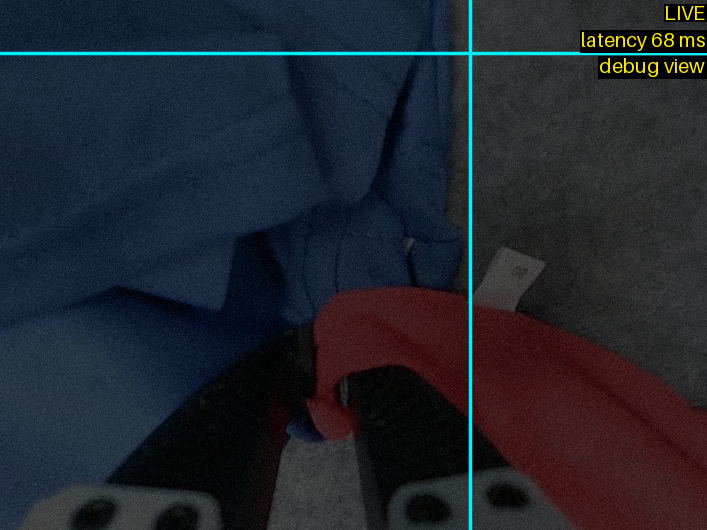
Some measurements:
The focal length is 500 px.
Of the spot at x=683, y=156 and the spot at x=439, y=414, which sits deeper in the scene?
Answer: The spot at x=683, y=156
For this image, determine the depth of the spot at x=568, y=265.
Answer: 136 millimeters
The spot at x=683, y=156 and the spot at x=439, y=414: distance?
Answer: 90 millimeters
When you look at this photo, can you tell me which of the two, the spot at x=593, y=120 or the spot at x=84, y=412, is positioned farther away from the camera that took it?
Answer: The spot at x=593, y=120
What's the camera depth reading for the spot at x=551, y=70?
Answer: 114 millimeters
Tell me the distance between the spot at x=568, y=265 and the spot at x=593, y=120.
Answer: 38 millimeters
